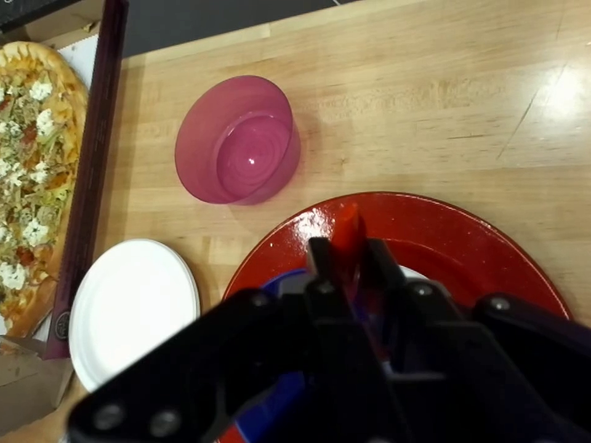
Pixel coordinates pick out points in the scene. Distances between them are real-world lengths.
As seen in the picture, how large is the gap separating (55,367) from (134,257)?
140 mm

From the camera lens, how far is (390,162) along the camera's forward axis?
14.63 inches

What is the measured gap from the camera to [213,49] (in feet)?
1.608

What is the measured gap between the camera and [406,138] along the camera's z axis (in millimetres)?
371

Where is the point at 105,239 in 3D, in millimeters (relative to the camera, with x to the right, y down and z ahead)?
(-212, 20, 493)

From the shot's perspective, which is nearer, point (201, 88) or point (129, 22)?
point (201, 88)

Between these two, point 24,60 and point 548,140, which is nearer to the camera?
point 548,140

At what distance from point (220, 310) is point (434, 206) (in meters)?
0.245

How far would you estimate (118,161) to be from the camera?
1.686 feet

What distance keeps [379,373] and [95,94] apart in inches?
20.19

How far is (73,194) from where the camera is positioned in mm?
478

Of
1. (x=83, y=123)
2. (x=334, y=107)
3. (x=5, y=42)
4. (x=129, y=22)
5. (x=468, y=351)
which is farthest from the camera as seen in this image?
(x=5, y=42)

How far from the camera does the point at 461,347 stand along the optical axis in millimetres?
98

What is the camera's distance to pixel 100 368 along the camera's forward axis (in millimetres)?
434

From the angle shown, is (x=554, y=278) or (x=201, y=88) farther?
(x=201, y=88)

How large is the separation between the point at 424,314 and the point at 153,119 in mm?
454

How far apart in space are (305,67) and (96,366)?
35.6 centimetres

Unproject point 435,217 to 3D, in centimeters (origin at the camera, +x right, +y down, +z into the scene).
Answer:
(9.9, -0.3, 32.6)

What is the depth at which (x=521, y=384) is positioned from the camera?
0.088 m

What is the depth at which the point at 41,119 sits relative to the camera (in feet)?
1.822

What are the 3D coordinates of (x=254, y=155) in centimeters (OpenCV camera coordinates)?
(-3.9, -6.3, 42.5)

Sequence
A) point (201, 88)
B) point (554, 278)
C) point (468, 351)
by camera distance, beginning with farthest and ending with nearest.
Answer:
1. point (201, 88)
2. point (554, 278)
3. point (468, 351)

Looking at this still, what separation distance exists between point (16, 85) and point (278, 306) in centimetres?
64.3
